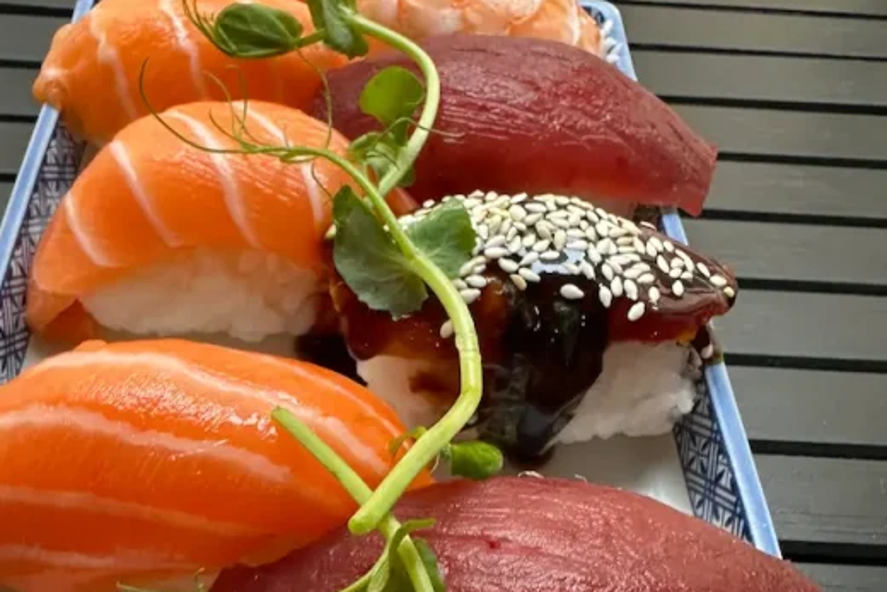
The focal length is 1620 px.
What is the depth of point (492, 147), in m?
0.295
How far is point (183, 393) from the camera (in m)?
0.236
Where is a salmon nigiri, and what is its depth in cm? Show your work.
Position in the image: (191, 229)
Edge pixels: (28, 290), (342, 174)
Span in the image = sqrt((342 - 28)**2 + (290 - 174)**2) = 335 px
True span ~ 5.9 cm
Distance from the camera = focal length * true span / span in the image = 1620 * 5.9 / 335 = 28.5 cm
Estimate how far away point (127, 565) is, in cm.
24.1
